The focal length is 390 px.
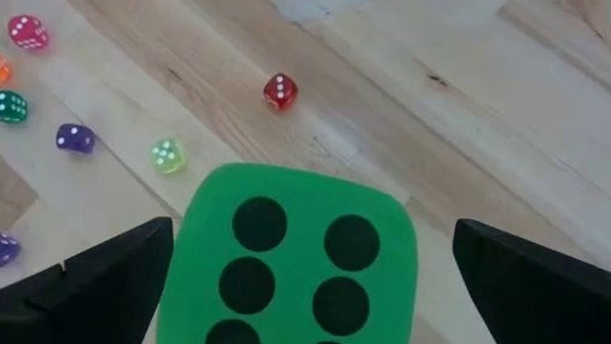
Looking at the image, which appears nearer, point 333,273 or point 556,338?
point 556,338

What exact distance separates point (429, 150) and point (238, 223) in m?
0.125

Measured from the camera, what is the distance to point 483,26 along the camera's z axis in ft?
0.720

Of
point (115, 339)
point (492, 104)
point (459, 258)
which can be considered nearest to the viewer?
point (115, 339)

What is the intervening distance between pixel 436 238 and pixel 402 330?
89mm

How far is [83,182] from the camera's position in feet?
0.650

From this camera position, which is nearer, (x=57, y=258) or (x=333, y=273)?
(x=333, y=273)

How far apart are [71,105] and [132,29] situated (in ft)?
0.181

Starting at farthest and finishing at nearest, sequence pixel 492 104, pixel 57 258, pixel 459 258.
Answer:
pixel 492 104
pixel 57 258
pixel 459 258

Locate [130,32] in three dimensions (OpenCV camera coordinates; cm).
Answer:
(-10.1, -8.0, 21.3)

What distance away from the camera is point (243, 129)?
20.6 centimetres

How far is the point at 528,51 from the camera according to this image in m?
0.218

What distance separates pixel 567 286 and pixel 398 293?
0.173ft

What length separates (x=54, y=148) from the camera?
7.90 inches

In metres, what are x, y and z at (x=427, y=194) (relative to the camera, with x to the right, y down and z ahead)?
(0.062, 0.012, 0.203)

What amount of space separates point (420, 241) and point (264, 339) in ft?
0.363

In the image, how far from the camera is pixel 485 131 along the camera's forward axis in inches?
8.25

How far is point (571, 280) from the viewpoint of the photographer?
0.073m

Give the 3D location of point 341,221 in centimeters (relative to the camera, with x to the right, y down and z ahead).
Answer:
(1.1, 1.5, 12.0)

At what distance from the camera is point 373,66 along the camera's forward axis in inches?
8.42

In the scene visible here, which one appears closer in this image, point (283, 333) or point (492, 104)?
point (283, 333)

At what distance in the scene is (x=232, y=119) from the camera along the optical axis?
0.206m

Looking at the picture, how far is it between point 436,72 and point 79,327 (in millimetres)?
203
